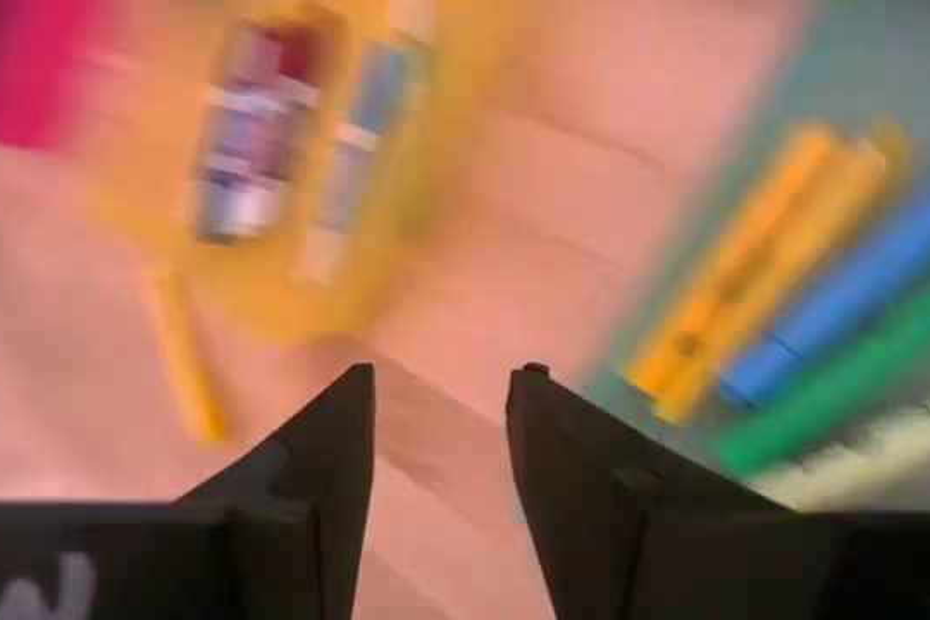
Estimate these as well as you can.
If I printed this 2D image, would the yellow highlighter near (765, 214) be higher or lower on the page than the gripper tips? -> In the 2D image, the yellow highlighter near (765, 214) appears higher than the gripper tips.
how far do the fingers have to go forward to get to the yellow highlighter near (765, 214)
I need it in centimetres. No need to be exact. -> In the pointing direction, the distance still to close between the jaws and the yellow highlighter near (765, 214) is 12 cm.
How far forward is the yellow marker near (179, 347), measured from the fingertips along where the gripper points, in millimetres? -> The fingertips would come level with the yellow marker near (179, 347) after a forward move of 239 mm.
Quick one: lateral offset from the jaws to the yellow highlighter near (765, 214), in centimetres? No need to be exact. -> Centering the tool tip on the yellow highlighter near (765, 214) calls for a sideways translation of 14 cm to the right.
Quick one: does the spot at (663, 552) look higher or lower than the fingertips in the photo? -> The spot at (663, 552) is lower in the photo.
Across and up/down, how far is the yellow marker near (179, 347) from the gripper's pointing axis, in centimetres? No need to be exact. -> The sideways and vertical offset from the gripper's axis to the yellow marker near (179, 347) is 15 cm to the left and 10 cm down.
